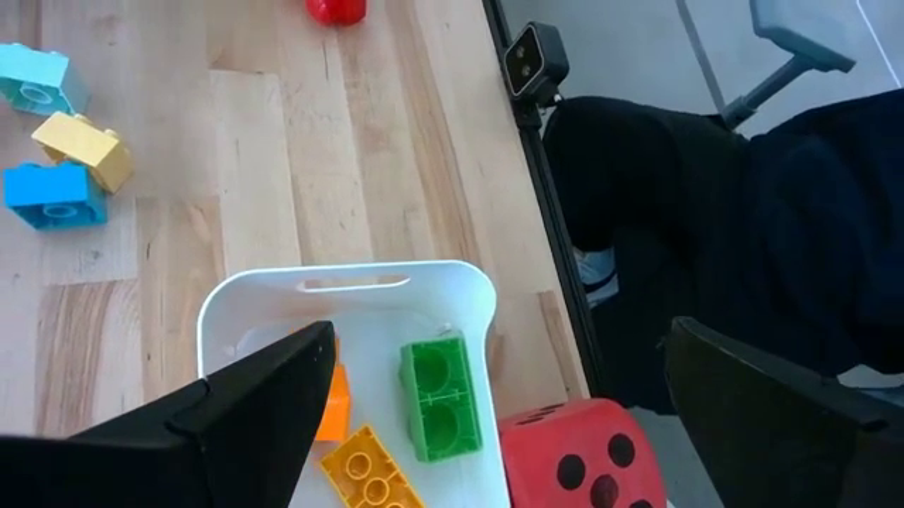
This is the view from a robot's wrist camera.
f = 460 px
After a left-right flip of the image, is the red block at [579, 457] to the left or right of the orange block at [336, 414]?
Left
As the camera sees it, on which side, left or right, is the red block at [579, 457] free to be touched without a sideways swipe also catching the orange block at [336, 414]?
Right
